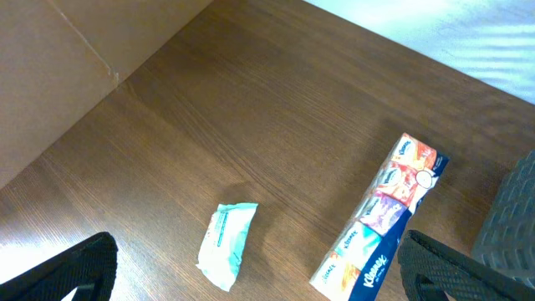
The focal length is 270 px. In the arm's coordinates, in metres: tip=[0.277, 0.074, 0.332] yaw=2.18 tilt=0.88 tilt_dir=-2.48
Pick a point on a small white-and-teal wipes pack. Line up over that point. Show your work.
Small white-and-teal wipes pack: pixel (226, 237)
Where the gripper would land: (281, 268)
Gap right in the picture ≈ -0.078 m
Gap up in the picture ≈ 0.040 m
Picture right, in the arm's axes = (cos(yaw), sin(yaw)) = (cos(2.18), sin(2.18)) = (-0.572, 0.820)
Picture up, in the arm's axes = (-sin(yaw), cos(yaw)) = (-0.820, -0.572)
Move = gap right * picture right + gap up * picture up = -0.078 * (-0.572, 0.820) + 0.040 * (-0.820, -0.572) = (0.012, -0.087) m
New position = tip + move = (0.277, 0.074) + (0.012, -0.087) = (0.289, -0.013) m
Distance to move = sqrt(0.012^2 + (-0.087)^2) = 0.088 m
Lined up already (within 0.02 m)? 0.088 >= 0.02, so no
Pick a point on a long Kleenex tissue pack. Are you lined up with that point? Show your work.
Long Kleenex tissue pack: pixel (348, 277)
Where the gripper would land: (281, 268)
Gap right in the picture ≈ 0.086 m
Gap up in the picture ≈ -0.011 m
Picture right, in the arm's axes = (cos(yaw), sin(yaw)) = (cos(2.18), sin(2.18)) = (-0.572, 0.820)
Picture up, in the arm's axes = (-sin(yaw), cos(yaw)) = (-0.820, -0.572)
Move = gap right * picture right + gap up * picture up = 0.086 * (-0.572, 0.820) + (-0.011) * (-0.820, -0.572) = (-0.040, 0.077) m
New position = tip + move = (0.277, 0.074) + (-0.040, 0.077) = (0.237, 0.151) m
Distance to move = sqrt((-0.040)^2 + 0.077^2) = 0.087 m
Lined up (within 0.02 m)? 0.087 >= 0.02, so no
